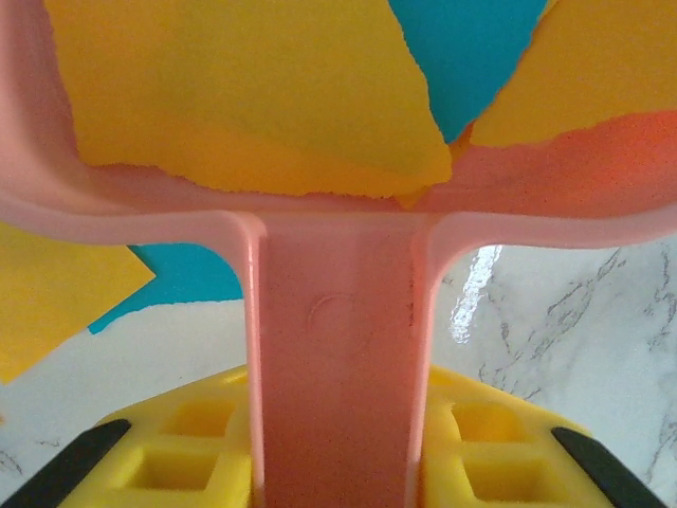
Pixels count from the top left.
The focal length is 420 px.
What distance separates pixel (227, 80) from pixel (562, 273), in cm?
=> Straight line: 10.4 centimetres.
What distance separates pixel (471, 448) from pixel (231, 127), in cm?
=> Straight line: 7.6 centimetres.
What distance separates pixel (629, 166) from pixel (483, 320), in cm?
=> Straight line: 6.7 centimetres.
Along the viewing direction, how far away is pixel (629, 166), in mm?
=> Roughly 69 millimetres from the viewpoint.
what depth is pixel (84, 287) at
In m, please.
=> 0.117 metres.
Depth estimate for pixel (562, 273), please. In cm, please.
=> 12.0 centimetres, roughly.
